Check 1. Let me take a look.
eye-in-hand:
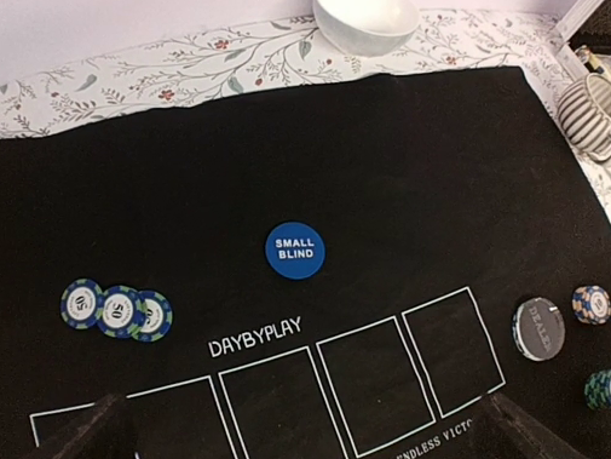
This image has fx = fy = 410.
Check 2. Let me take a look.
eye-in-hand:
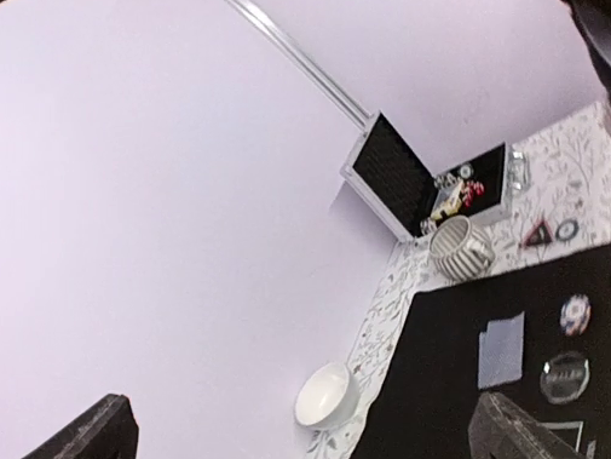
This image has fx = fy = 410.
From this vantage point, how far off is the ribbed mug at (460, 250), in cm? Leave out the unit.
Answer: 60.0
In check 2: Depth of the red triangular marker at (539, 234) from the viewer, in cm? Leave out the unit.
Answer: 57.5
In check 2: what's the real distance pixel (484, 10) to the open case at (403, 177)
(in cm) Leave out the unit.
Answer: 38.9
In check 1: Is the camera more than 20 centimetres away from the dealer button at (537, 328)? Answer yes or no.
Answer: Yes.
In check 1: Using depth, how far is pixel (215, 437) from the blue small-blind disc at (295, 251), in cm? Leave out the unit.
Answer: 15.9
